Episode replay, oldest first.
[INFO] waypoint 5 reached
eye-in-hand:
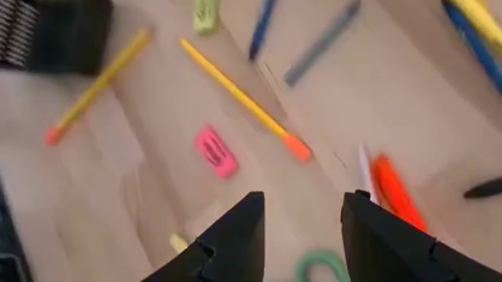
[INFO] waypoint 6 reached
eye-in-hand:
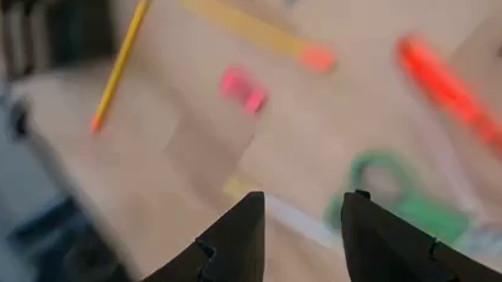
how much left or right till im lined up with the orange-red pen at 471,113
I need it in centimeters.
11.9 to the right
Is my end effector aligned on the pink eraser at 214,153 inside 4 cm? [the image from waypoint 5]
no
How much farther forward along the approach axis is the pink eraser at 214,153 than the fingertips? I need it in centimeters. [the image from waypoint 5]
22.2
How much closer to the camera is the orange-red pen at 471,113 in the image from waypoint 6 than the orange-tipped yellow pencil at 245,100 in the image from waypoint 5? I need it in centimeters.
8.8
